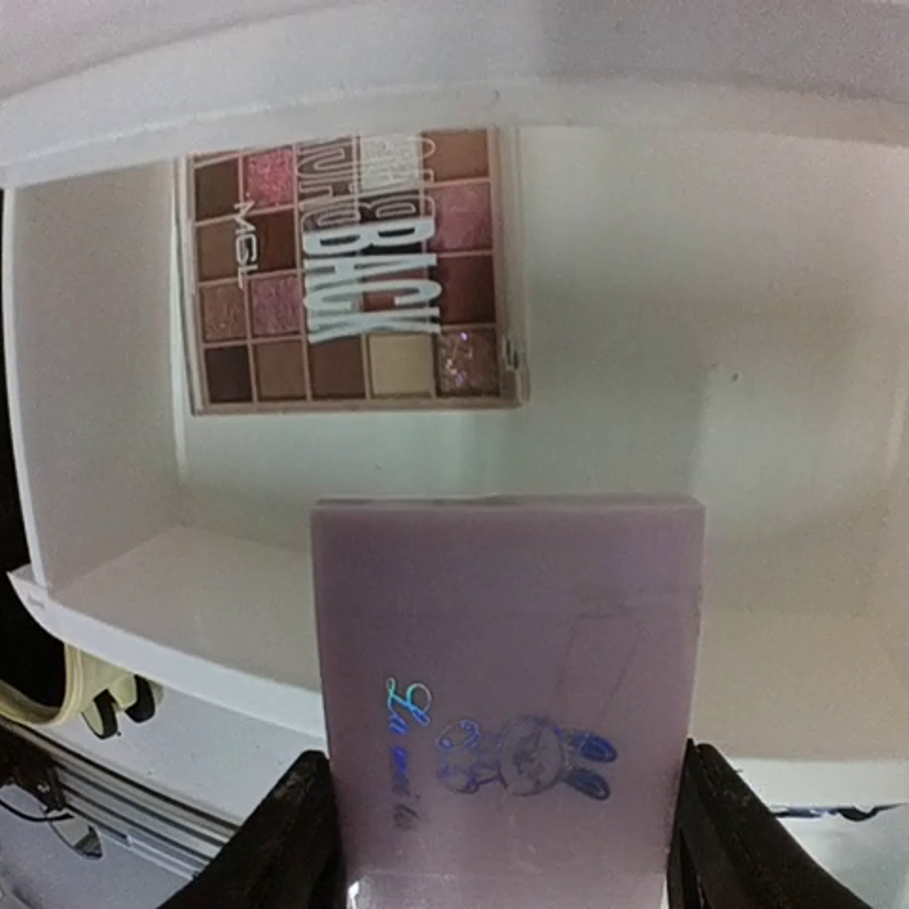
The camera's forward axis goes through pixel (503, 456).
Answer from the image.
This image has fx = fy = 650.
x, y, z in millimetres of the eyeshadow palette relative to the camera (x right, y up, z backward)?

(-42, 52, -170)

